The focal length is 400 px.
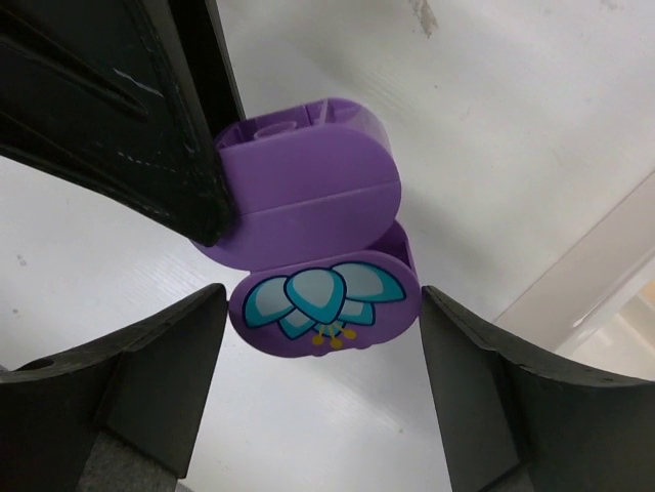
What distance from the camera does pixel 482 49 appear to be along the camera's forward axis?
25.9cm

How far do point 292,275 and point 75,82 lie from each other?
76mm

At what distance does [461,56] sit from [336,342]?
8.36 inches

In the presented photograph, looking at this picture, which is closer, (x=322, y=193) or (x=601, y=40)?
(x=322, y=193)

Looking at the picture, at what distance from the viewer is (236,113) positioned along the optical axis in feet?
0.436

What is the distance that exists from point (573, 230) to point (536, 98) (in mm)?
90

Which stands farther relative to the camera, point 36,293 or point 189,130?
point 36,293

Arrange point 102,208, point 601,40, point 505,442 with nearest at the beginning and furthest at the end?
1. point 505,442
2. point 601,40
3. point 102,208

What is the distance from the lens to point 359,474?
0.981 ft

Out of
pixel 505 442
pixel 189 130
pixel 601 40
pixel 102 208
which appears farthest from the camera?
pixel 102 208

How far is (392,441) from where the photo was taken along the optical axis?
0.294 m

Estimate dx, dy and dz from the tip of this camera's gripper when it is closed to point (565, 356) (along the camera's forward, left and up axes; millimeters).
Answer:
(39, -114, -34)

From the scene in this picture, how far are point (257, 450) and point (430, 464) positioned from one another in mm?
130

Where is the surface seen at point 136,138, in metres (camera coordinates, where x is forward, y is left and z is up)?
(0.096, 0.048, 0.025)

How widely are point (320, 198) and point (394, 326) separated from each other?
5.6 cm

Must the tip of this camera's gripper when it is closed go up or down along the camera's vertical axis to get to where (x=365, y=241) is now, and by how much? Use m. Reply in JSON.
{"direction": "up", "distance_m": 0.020}

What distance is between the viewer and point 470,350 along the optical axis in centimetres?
9.1

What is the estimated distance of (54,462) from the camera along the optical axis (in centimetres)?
6.4

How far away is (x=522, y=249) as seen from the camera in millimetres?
272

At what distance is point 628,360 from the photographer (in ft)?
0.891

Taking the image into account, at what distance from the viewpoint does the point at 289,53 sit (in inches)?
10.55

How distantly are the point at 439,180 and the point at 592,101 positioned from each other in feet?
0.359

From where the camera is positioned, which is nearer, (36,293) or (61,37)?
(61,37)

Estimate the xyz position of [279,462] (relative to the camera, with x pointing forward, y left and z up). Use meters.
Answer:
(0.303, 0.043, -0.167)

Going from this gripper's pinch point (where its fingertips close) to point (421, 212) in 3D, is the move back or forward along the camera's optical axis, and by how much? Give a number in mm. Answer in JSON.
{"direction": "forward", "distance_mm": 125}

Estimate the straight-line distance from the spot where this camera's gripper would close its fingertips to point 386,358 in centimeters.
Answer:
15.8

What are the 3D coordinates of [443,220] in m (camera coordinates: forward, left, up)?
(0.274, -0.073, 0.015)
